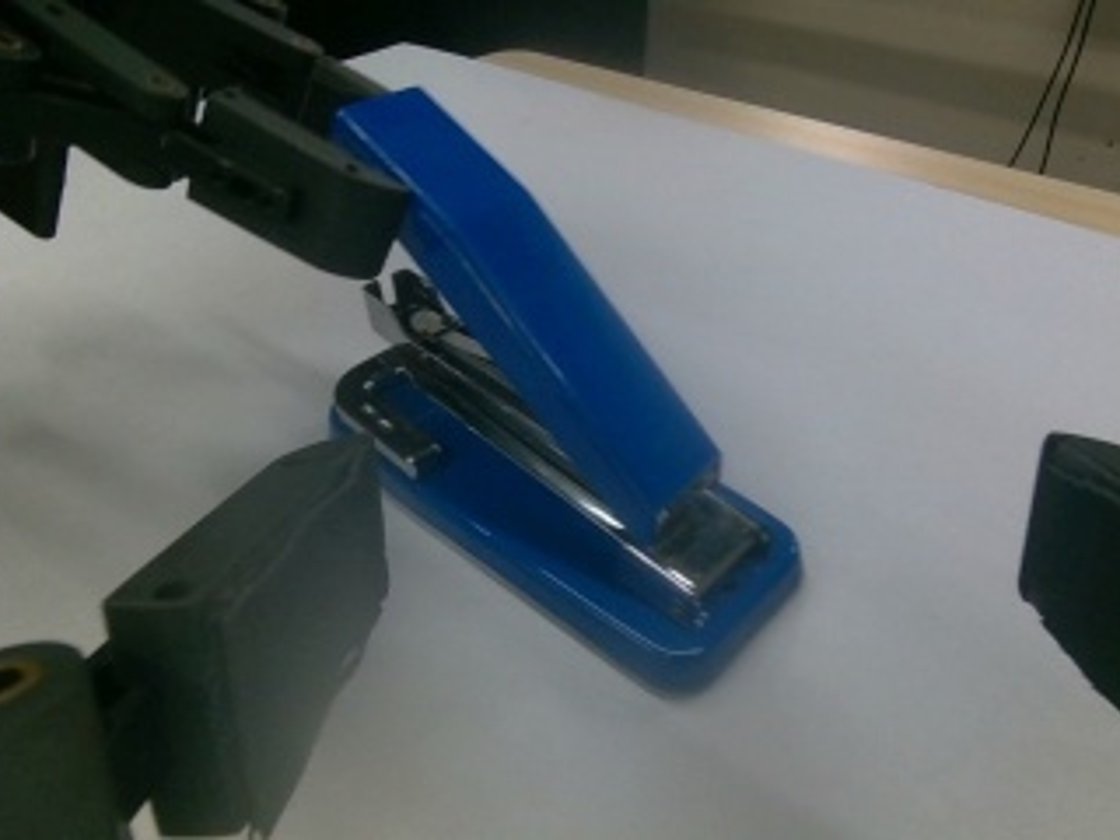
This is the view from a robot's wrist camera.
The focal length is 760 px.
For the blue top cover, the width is 2.8 cm.
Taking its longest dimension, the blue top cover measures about 10.6 cm.
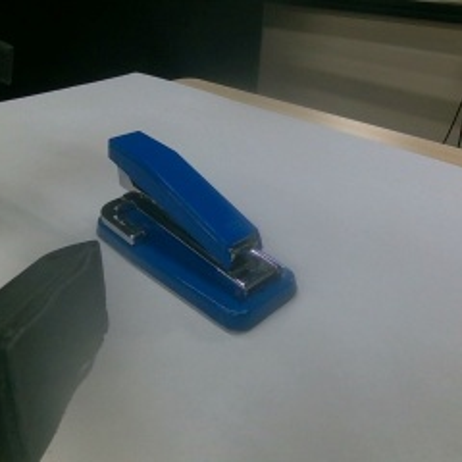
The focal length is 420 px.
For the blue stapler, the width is 5.8 cm.
